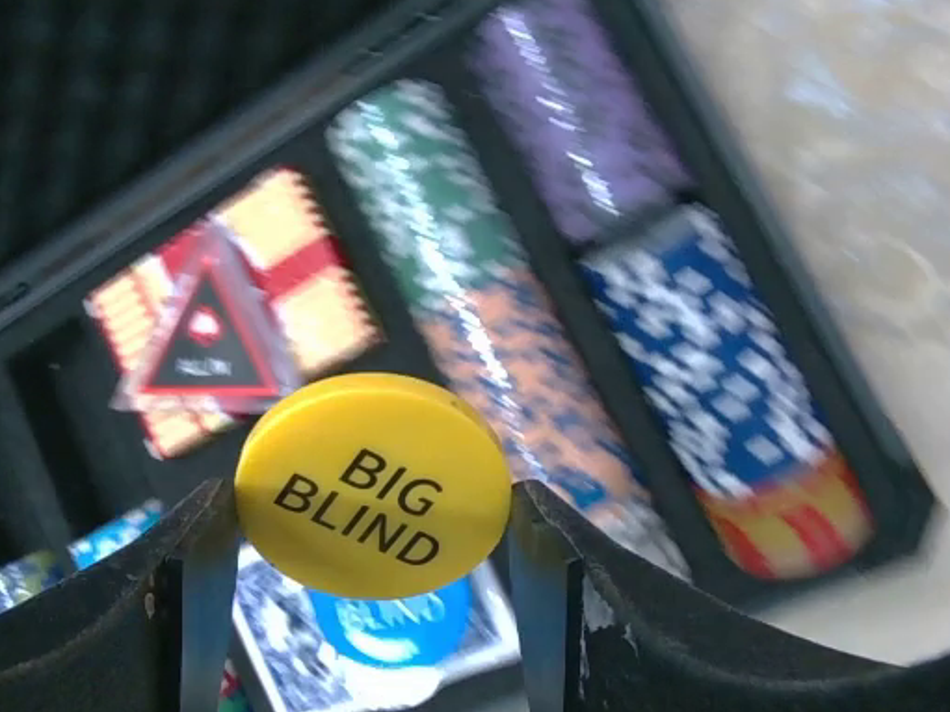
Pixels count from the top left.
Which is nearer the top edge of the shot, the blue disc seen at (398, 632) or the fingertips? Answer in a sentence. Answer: The fingertips are closer to the top edge than the blue disc seen at (398, 632).
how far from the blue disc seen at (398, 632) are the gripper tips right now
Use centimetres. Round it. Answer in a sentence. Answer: Measured at the fingertips, my distance to the blue disc seen at (398, 632) is 11 cm.
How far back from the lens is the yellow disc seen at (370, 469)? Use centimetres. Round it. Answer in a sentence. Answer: The camera is separated from the yellow disc seen at (370, 469) by 14 cm.
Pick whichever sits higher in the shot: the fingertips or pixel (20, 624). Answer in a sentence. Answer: The fingertips are higher in the shot.
